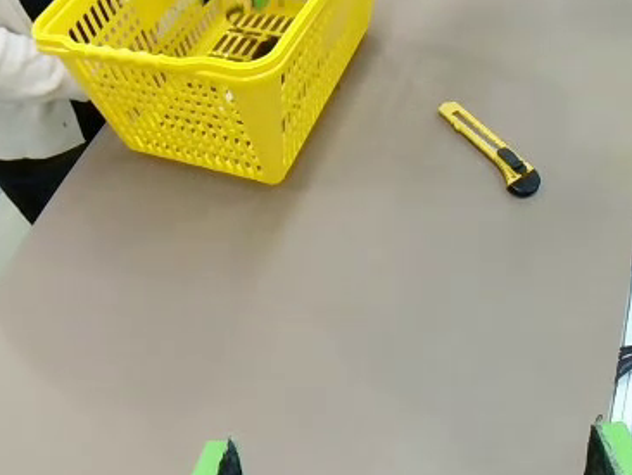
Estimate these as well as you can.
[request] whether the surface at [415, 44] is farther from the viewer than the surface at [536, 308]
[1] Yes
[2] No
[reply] 1
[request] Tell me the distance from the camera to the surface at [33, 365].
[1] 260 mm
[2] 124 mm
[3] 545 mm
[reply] 3
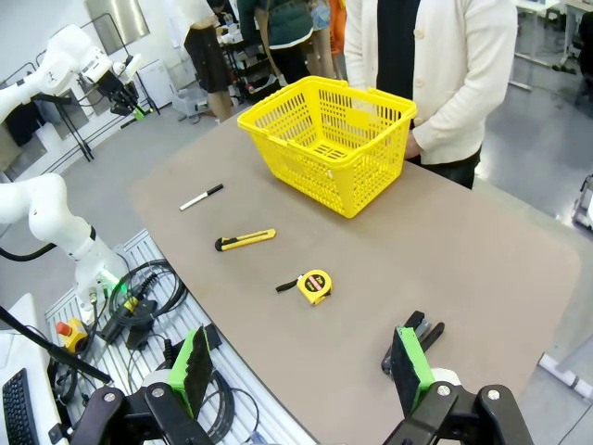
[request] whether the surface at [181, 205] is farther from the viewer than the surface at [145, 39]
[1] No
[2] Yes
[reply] 1
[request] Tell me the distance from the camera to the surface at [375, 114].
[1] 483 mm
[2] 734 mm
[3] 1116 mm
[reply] 2
